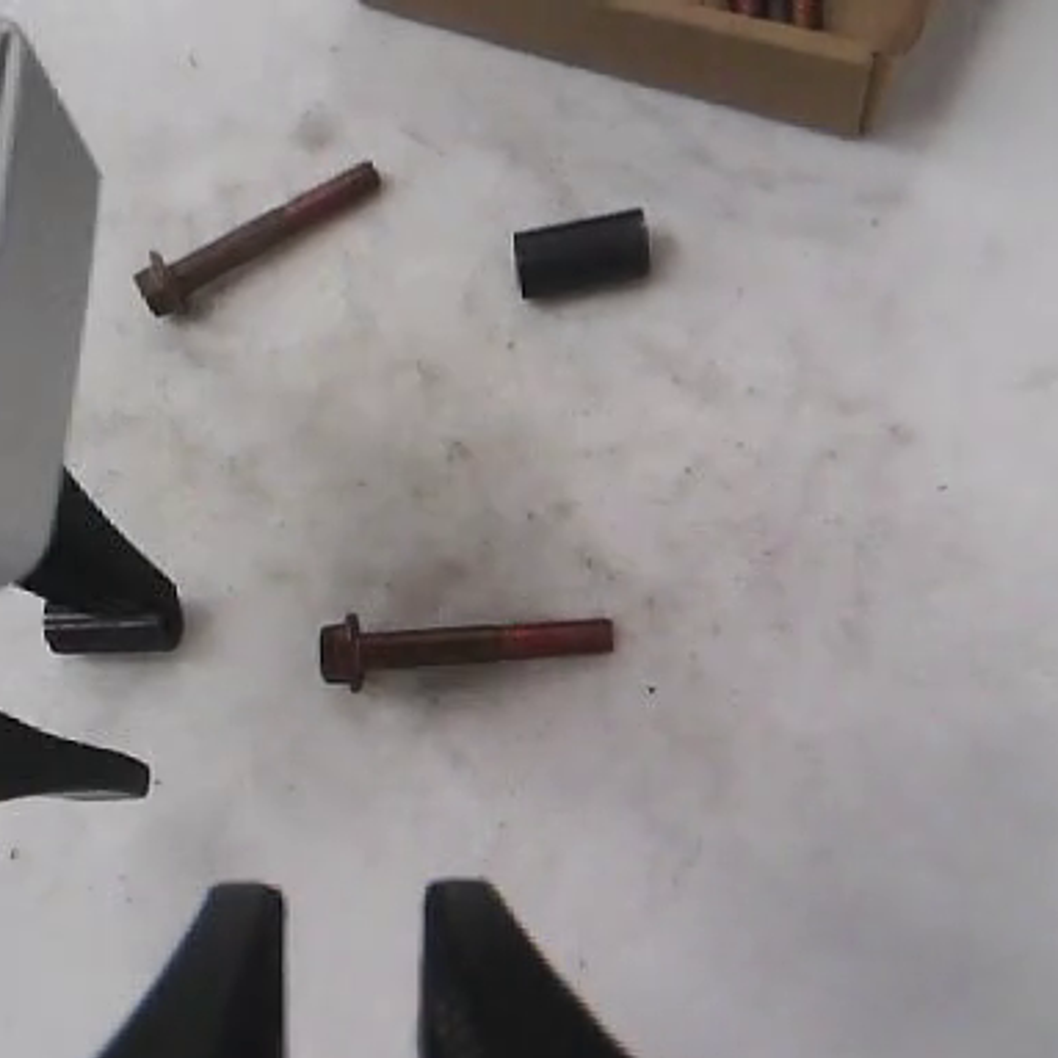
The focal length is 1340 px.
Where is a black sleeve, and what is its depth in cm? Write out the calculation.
Pixel: (578, 255)
Edge pixels: (515, 269), (650, 242)
Apparent span = sqrt((650 - 515)^2 + (269 - 242)^2) = 138 px
Real span ≈ 3.4 cm
Depth = focal length * real span / apparent span = 1340 * 3.4 / 138 = 33.0 cm
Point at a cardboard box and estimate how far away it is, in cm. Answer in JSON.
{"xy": [683, 42], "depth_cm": 33.6}
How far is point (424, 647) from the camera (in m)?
0.340
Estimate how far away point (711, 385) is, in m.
0.345
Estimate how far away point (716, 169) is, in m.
0.356
